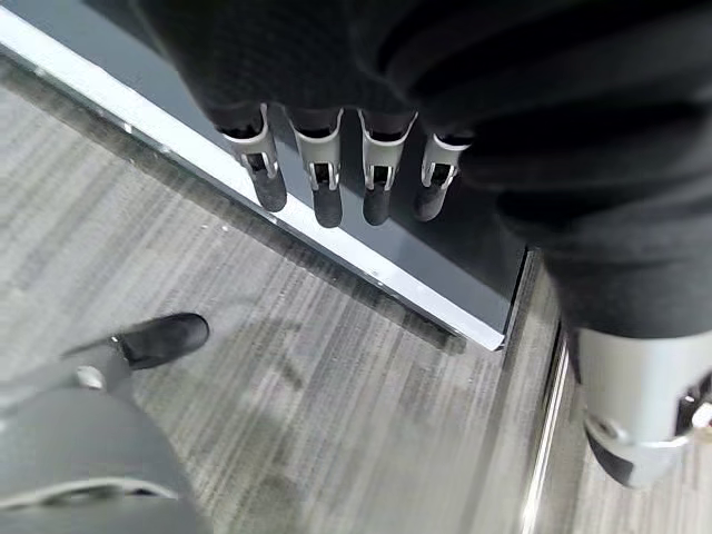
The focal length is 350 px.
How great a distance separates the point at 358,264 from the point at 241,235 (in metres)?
0.21

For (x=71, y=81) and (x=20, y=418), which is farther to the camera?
(x=71, y=81)

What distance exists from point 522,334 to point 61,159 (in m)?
0.85

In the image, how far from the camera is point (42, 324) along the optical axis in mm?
463

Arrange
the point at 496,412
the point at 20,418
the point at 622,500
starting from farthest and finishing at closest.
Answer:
the point at 622,500, the point at 496,412, the point at 20,418

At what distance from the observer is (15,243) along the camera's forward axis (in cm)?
46.5

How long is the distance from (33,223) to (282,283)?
34.1 cm

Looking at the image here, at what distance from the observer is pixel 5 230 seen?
1.520ft

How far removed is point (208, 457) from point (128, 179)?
0.43 m

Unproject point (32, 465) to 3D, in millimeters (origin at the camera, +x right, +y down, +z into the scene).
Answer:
(-162, 87, 168)

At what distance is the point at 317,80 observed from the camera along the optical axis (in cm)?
6.9

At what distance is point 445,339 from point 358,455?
260mm

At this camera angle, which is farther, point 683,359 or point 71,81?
point 71,81

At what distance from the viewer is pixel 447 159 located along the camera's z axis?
136mm

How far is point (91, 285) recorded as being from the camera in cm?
48.8

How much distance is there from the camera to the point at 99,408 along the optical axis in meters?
0.22

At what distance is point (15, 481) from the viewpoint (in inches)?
6.27

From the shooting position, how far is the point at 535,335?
756 millimetres

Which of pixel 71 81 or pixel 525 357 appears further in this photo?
pixel 525 357

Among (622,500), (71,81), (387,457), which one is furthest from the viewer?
(622,500)

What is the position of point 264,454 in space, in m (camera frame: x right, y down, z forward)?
(-0.151, 0.255, 0.531)

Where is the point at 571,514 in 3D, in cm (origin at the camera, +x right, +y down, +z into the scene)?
(42.0, 46.1, 70.6)

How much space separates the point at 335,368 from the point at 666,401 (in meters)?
0.54
